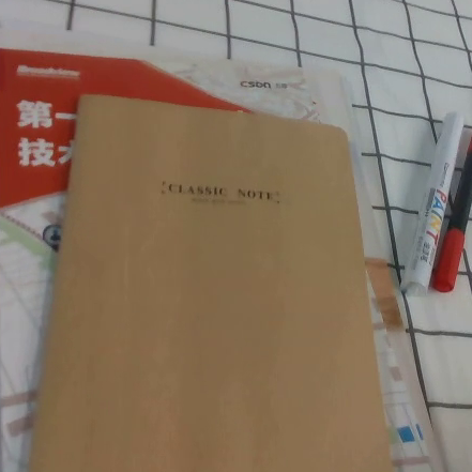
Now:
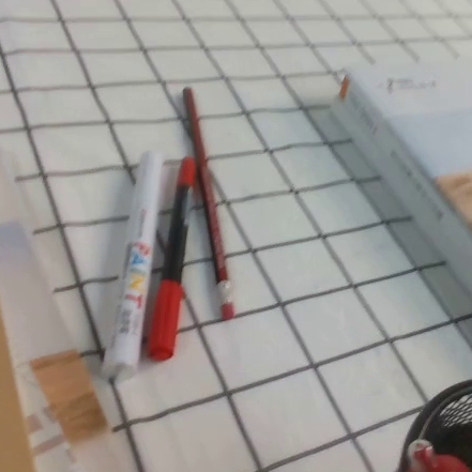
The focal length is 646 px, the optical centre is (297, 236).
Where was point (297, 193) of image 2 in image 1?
out of view
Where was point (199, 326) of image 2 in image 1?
[470, 275]
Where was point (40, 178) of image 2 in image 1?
[367, 109]
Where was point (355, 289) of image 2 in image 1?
out of view
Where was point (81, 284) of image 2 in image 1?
[389, 208]
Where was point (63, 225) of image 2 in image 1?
[380, 155]
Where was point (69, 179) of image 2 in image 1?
[387, 117]
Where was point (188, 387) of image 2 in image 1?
[457, 320]
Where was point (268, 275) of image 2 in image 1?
out of view
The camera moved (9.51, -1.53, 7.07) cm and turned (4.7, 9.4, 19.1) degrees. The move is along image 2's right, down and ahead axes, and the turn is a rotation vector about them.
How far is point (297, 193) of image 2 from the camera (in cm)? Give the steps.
Match in image 1: out of view, so can't triangulate
Depth ~ 41.3 cm
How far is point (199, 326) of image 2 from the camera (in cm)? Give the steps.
Match in image 1: (470, 275)
Lens distortion: small
Without the rotation = (470, 275) rotated by (-4.7, -9.4, -19.1) degrees = (374, 285)
Parallax in x = 374 - 199 = 175 px
Pixels from centre = 374 - 297 = 77 px
Depth = (focal length * move right - pixels from centre * move ahead) / parallax = (646 * 9.51 - 77 * 7.07) / 175 = (6143.46 - 544.39) / 175 = 5599.07 / 175 = 32.0 cm
